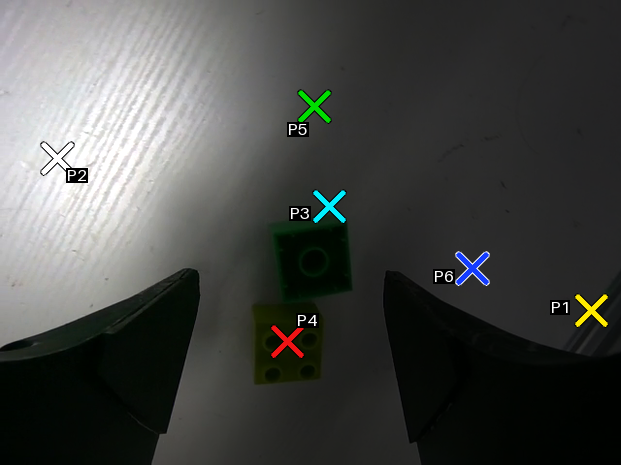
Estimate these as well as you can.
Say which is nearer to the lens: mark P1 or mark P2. I'd say mark P2.
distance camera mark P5 About 7 in.
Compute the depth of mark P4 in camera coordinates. I'd estimate 7 in.
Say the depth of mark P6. 8 in or so.
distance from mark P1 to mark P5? Best guess: 8 in.
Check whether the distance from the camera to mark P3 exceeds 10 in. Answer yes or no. no
